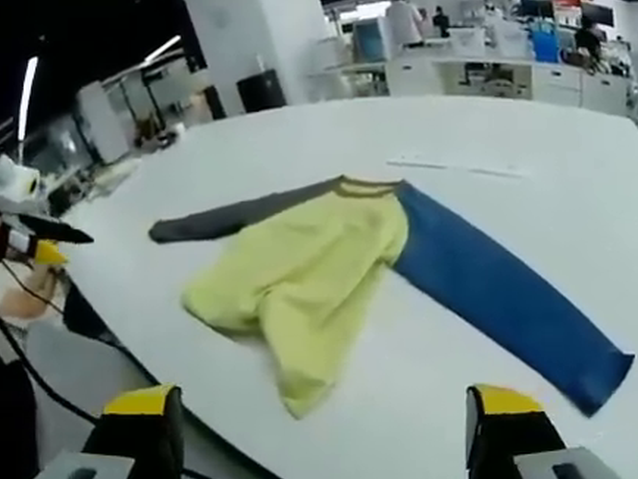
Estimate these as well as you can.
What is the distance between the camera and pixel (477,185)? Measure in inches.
In this image, the depth of pixel (477,185) is roughly 19.2 inches.

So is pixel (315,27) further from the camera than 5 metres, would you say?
No

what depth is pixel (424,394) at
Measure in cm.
The distance between the lens and pixel (424,394) is 24.6 centimetres.

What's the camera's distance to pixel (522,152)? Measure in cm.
The distance from the camera to pixel (522,152) is 54.7 centimetres.

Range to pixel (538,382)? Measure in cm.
Pixel (538,382) lies at roughly 21.1 centimetres from the camera.

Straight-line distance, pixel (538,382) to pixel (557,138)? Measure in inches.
Straight-line distance, pixel (538,382) to pixel (557,138): 25.2 inches.

